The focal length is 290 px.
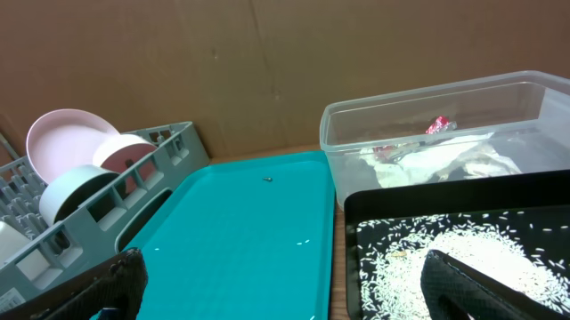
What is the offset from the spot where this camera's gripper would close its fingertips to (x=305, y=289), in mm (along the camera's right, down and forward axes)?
(25, 102, 208)

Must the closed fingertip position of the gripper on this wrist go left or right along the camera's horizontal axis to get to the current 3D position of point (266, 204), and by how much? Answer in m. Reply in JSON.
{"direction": "left", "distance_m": 0.025}

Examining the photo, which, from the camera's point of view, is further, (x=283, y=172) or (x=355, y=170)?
(x=283, y=172)

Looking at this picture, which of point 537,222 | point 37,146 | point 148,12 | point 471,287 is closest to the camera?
point 471,287

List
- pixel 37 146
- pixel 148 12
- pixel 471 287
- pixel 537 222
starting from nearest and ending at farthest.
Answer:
1. pixel 471 287
2. pixel 537 222
3. pixel 37 146
4. pixel 148 12

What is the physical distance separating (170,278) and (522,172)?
45.6 centimetres

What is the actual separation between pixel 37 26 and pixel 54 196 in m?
0.489

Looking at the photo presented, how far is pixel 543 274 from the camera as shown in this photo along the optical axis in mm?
256

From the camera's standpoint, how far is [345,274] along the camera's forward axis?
0.307m

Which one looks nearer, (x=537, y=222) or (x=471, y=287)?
(x=471, y=287)

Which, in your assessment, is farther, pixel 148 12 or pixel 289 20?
pixel 148 12

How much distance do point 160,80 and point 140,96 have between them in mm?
75

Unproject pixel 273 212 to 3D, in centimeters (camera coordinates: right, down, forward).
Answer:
(-1.3, 8.1, 44.0)

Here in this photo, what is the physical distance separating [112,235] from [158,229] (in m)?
0.073

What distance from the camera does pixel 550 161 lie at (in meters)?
0.335

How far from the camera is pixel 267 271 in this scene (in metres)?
0.337

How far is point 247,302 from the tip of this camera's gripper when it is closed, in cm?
24.4

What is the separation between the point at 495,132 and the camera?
316 mm

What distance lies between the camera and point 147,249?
43.1 centimetres

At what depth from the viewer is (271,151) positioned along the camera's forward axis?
0.663m

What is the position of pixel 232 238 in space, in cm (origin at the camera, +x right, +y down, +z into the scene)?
(-7.0, 11.2, 40.6)

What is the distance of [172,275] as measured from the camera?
369 mm

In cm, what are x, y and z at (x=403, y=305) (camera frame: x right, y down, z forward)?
(11.0, 13.4, 26.2)

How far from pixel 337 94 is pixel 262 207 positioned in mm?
281

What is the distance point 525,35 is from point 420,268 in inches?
17.59

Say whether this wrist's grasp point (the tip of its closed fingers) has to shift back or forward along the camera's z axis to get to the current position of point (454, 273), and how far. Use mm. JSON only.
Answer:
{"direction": "back", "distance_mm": 17}

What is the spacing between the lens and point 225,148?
69.7cm
